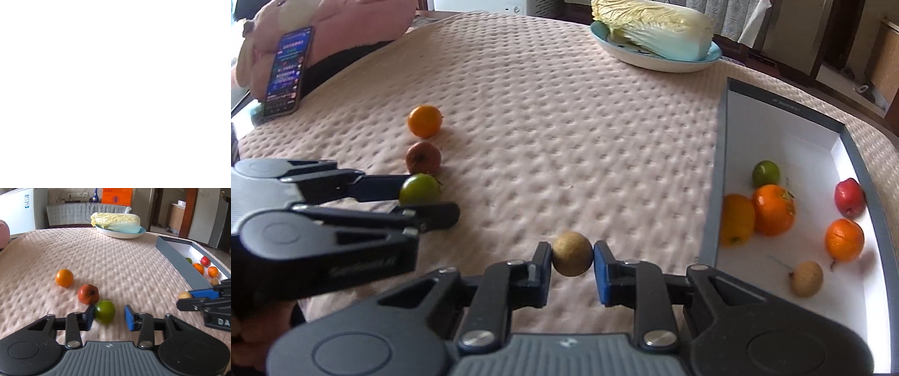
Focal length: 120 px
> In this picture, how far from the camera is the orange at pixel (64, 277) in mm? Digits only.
187
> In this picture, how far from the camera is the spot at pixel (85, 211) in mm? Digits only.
1465
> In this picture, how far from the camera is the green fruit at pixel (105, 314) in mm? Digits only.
145
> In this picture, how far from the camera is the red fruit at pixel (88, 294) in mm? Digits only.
162
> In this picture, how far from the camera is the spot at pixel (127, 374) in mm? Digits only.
42
